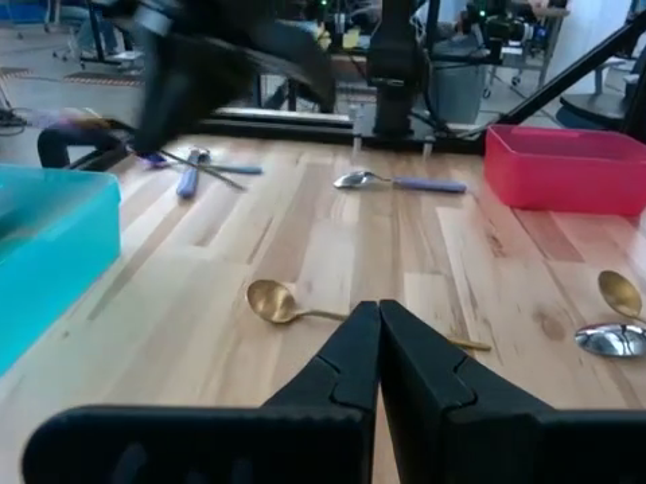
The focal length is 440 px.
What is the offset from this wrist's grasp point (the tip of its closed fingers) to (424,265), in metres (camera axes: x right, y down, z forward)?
(0.077, 0.001, 0.281)

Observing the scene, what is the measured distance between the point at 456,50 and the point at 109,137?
159.3cm

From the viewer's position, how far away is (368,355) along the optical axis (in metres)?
0.07

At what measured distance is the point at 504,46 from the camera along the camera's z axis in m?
1.66

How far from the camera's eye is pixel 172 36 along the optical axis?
25.3 cm

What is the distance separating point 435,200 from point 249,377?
329mm

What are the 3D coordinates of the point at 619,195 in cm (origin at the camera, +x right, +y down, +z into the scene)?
(33.6, -5.3, 47.6)

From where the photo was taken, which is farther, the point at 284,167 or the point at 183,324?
the point at 284,167

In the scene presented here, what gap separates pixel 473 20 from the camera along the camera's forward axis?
1.72 metres

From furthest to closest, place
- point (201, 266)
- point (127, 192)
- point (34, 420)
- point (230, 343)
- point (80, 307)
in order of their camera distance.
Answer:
1. point (127, 192)
2. point (201, 266)
3. point (80, 307)
4. point (230, 343)
5. point (34, 420)

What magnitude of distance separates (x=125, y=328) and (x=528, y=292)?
31.4 cm

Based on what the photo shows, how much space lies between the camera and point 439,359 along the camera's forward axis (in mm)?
72

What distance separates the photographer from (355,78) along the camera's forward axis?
1.64 meters

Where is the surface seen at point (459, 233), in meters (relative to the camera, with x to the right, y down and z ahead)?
(0.141, -0.009, 0.443)

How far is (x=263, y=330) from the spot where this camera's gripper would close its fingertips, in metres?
0.21

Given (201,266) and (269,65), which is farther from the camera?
(201,266)

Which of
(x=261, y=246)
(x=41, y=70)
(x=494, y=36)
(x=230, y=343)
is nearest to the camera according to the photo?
(x=230, y=343)

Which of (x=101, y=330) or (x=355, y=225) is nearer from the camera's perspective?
(x=101, y=330)

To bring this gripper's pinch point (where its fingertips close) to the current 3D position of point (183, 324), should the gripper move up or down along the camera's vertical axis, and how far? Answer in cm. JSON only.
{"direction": "down", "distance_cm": 3.9}

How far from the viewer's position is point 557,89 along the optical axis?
609mm

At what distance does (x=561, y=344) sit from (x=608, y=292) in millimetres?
71

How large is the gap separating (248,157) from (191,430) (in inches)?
23.95

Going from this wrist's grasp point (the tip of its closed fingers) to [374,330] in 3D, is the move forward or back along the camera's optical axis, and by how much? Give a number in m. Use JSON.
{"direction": "back", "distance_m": 0.023}

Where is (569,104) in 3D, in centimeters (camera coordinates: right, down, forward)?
(139.1, -77.7, 238.5)

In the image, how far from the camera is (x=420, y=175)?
581mm

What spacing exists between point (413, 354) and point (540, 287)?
33.7cm

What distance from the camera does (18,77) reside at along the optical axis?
15.052ft
